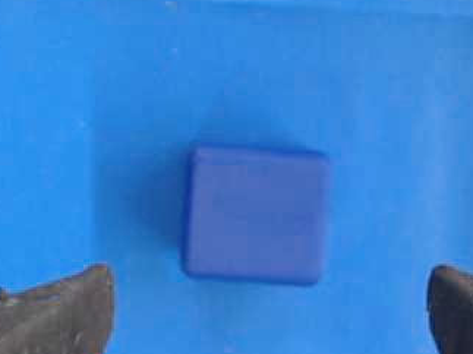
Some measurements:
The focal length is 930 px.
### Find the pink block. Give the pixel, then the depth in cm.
I can't see the pink block here.

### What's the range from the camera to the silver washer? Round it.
This image doesn't seem to have a silver washer in it.

